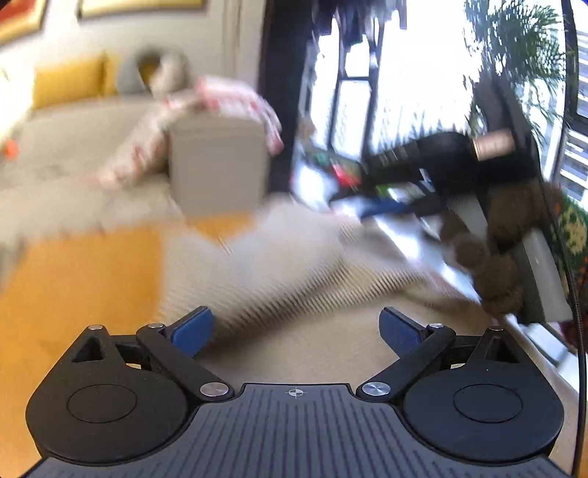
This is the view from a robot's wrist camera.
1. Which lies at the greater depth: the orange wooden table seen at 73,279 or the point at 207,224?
The point at 207,224 lies farther out.
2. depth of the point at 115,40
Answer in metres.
The depth is 0.800 metres.
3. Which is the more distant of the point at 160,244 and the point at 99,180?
The point at 99,180 is farther.
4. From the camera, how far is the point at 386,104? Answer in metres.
That's 2.281 metres.
